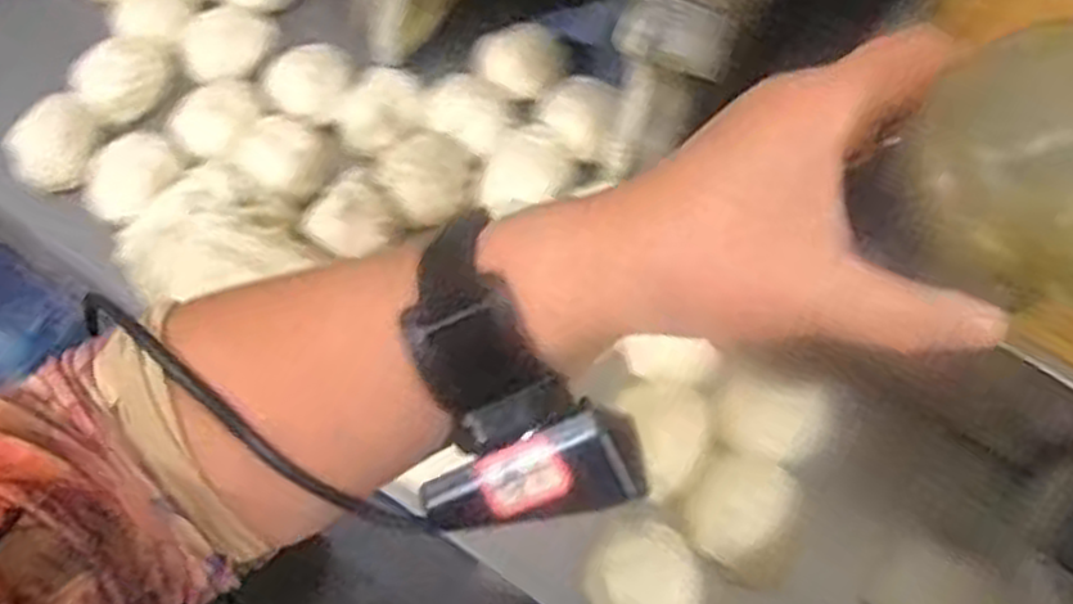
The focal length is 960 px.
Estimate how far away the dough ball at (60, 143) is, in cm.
76.4
